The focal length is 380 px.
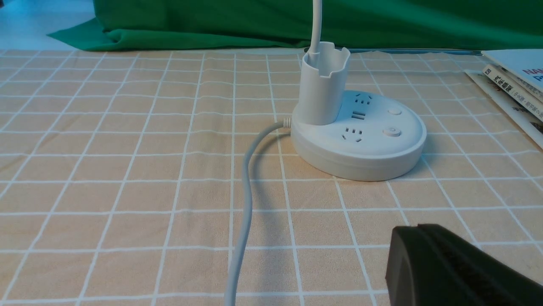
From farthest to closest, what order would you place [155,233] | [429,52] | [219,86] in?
1. [429,52]
2. [219,86]
3. [155,233]

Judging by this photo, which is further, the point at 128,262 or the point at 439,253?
the point at 128,262

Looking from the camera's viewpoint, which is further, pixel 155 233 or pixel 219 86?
pixel 219 86

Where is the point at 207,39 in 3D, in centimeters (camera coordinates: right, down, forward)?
(-10.0, -18.0, 58.6)

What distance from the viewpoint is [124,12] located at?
55.9cm

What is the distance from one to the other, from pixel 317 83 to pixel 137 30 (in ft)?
1.141

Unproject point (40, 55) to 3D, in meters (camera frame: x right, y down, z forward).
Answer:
(-0.325, -0.144, 0.540)

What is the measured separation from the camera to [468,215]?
0.326m

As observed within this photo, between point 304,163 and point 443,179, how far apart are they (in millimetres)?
132

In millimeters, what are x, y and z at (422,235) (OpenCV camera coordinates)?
(42, 22, 107)

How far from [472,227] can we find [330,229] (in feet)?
0.388

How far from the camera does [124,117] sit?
42.1 centimetres

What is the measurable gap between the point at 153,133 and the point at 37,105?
0.484ft

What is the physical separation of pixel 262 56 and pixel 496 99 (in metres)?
0.321

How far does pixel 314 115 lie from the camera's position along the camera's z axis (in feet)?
1.186

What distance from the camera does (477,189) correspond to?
354 mm

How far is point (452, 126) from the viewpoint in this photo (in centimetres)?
44.0

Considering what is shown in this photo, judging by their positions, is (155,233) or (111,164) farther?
(111,164)

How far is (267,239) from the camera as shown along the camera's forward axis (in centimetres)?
29.5

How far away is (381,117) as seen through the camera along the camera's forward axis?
38.7 cm

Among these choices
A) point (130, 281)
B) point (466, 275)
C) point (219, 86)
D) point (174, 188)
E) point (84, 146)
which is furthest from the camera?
point (219, 86)

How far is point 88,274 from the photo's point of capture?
10.31 inches

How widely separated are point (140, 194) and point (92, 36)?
37.8cm
